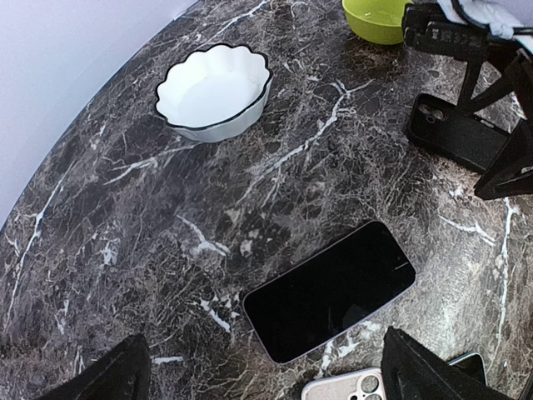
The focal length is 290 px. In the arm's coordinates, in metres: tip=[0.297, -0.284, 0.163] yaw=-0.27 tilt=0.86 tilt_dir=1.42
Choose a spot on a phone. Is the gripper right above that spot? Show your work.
Phone: pixel (306, 307)
Spot straight below the gripper: (290, 336)
Offset right in the image ~ 0.014 m
Offset up in the image ~ 0.025 m
Image right, in the arm's axes = (cos(yaw), sin(yaw)) = (cos(-0.27), sin(-0.27)) = (0.964, -0.267)
Image up, in the arm's axes = (-sin(yaw), cos(yaw)) = (0.267, 0.964)
Move = offset right * image right + offset up * image up = 0.014 * (0.964, -0.267) + 0.025 * (0.267, 0.964) = (0.020, 0.020) m
New position = tip + move = (0.297, -0.284) + (0.020, 0.020) = (0.317, -0.264) m
Length of the move = sqrt(0.020**2 + 0.020**2) = 0.028 m
Lined up (within 0.02 m)? 0.028 >= 0.02, so no
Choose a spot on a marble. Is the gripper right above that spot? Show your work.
Marble: pixel (143, 229)
Spot straight below the gripper: (290, 336)
Offset right in the image ~ -0.153 m
Offset up in the image ~ 0.108 m
Image right, in the arm's axes = (cos(yaw), sin(yaw)) = (cos(-0.27), sin(-0.27)) = (0.964, -0.267)
Image up, in the arm's axes = (-sin(yaw), cos(yaw)) = (0.267, 0.964)
Move = offset right * image right + offset up * image up = -0.153 * (0.964, -0.267) + 0.108 * (0.267, 0.964) = (-0.119, 0.145) m
New position = tip + move = (0.297, -0.284) + (-0.119, 0.145) = (0.178, -0.139) m
Length of the move = sqrt((-0.119)**2 + 0.145**2) = 0.188 m
Lined up (within 0.02 m)? 0.188 >= 0.02, so no
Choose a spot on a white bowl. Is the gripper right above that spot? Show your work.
White bowl: pixel (213, 95)
Spot straight below the gripper: (290, 336)
Offset right in the image ~ -0.079 m
Offset up in the image ~ 0.273 m
Image right, in the arm's axes = (cos(yaw), sin(yaw)) = (cos(-0.27), sin(-0.27)) = (0.964, -0.267)
Image up, in the arm's axes = (-sin(yaw), cos(yaw)) = (0.267, 0.964)
Move = offset right * image right + offset up * image up = -0.079 * (0.964, -0.267) + 0.273 * (0.267, 0.964) = (-0.003, 0.284) m
New position = tip + move = (0.297, -0.284) + (-0.003, 0.284) = (0.294, 0.000) m
Length of the move = sqrt((-0.003)**2 + 0.284**2) = 0.284 m
Lined up (within 0.02 m)? 0.284 >= 0.02, so no
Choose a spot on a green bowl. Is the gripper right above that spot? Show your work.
Green bowl: pixel (380, 25)
Spot straight below the gripper: (290, 336)
Offset right in the image ~ 0.141 m
Offset up in the image ~ 0.328 m
Image right, in the arm's axes = (cos(yaw), sin(yaw)) = (cos(-0.27), sin(-0.27)) = (0.964, -0.267)
Image up, in the arm's axes = (-sin(yaw), cos(yaw)) = (0.267, 0.964)
Move = offset right * image right + offset up * image up = 0.141 * (0.964, -0.267) + 0.328 * (0.267, 0.964) = (0.224, 0.279) m
New position = tip + move = (0.297, -0.284) + (0.224, 0.279) = (0.521, -0.005) m
Length of the move = sqrt(0.224**2 + 0.279**2) = 0.358 m
Lined up (within 0.02 m)? 0.358 >= 0.02, so no
